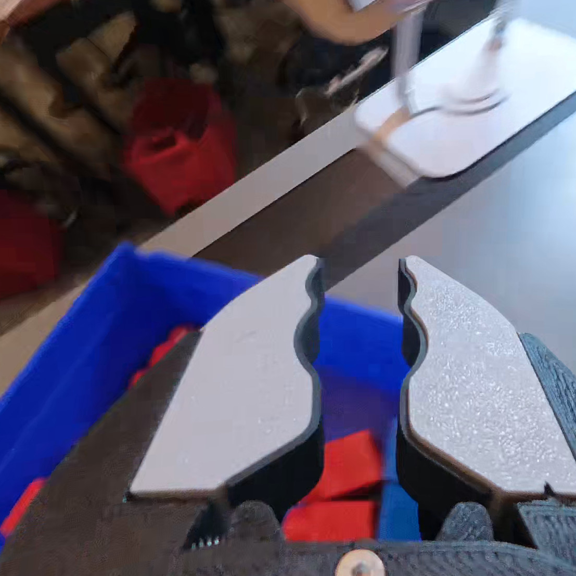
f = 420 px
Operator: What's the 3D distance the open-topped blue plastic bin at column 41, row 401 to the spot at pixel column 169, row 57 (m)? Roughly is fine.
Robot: It's about 2.34 meters.
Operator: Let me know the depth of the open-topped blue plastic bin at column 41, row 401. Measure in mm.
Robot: 322 millimeters from the camera.
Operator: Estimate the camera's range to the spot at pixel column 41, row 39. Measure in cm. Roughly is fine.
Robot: Depth: 135 centimeters.
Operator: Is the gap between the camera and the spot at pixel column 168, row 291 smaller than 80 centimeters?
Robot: Yes.
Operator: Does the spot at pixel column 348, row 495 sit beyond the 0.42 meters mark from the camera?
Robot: No.
